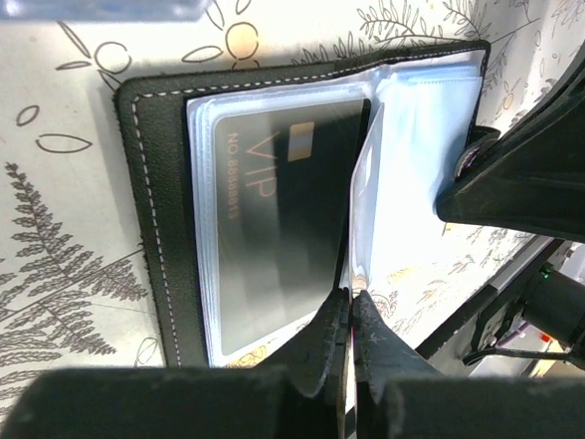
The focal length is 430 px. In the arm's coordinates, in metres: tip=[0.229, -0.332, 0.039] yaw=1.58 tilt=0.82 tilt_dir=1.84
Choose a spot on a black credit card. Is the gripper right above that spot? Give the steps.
Black credit card: at (287, 149)
Going straight down, the gripper lands at: (308, 269)
Gap right in the image ~ -0.005 m
Gap up in the image ~ 0.051 m
Image right, in the arm's axes = (cos(yaw), sin(yaw)) = (cos(1.58), sin(1.58)) = (-0.009, 1.000)
Image up, in the arm's axes = (-sin(yaw), cos(yaw)) = (-1.000, -0.009)
Move = gap right * image right + gap up * image up = -0.005 * (-0.009, 1.000) + 0.051 * (-1.000, -0.009) = (-0.051, -0.005) m
Goal = tip + move = (0.229, -0.332) + (-0.051, -0.005) = (0.178, -0.337) m
Distance to move = sqrt((-0.051)**2 + (-0.005)**2) = 0.051 m
Lined up (within 0.02 m)? 0.051 >= 0.02, so no
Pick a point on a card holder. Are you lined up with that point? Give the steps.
Card holder: at (158, 100)
Going straight down, the gripper lands at: (308, 269)
Gap right in the image ~ -0.035 m
Gap up in the image ~ 0.073 m
Image right, in the arm's axes = (cos(yaw), sin(yaw)) = (cos(1.58), sin(1.58)) = (-0.009, 1.000)
Image up, in the arm's axes = (-sin(yaw), cos(yaw)) = (-1.000, -0.009)
Move = gap right * image right + gap up * image up = -0.035 * (-0.009, 1.000) + 0.073 * (-1.000, -0.009) = (-0.073, -0.036) m
Goal = tip + move = (0.229, -0.332) + (-0.073, -0.036) = (0.156, -0.368) m
Distance to move = sqrt((-0.073)**2 + (-0.036)**2) = 0.081 m
Lined up (within 0.02 m)? 0.081 >= 0.02, so no
